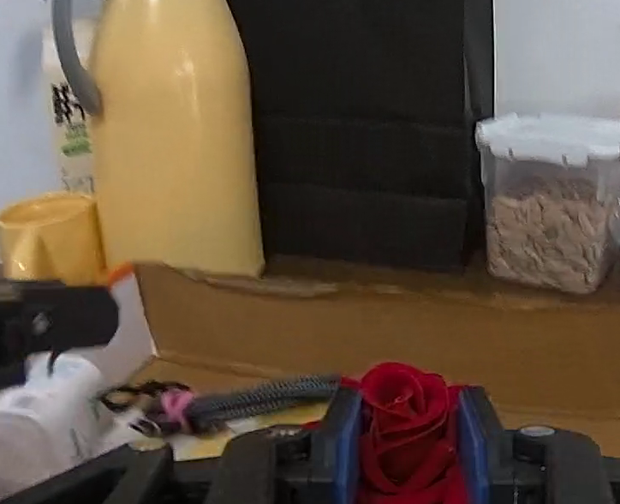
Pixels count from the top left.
1. From where the camera sits, does the spot at pixel (325, 487) lie nearer than the spot at pixel (609, 443)? Yes or no?
yes
2. At what distance from the camera does the spot at pixel (525, 147) appear? Answer in a sentence.
From the look of it, the spot at pixel (525, 147) is 449 millimeters from the camera.
3. camera to the spot at pixel (240, 216) distance pls
Answer in a sentence.
The spot at pixel (240, 216) appears at a camera distance of 515 millimeters.
4. Is it the case that the spot at pixel (274, 441) is closer to the camera than the spot at pixel (422, 206)? Yes or no?
yes
5. Taking depth into account, what's the distance between the spot at pixel (422, 206) and the spot at pixel (274, 441)? Answer in a sentence.
The actual distance between the spot at pixel (422, 206) and the spot at pixel (274, 441) is close to 446 millimeters.
6. how far away is the spot at pixel (289, 220) from the camera in this shot
Answer in a sentence.
The spot at pixel (289, 220) is at a depth of 592 millimeters.
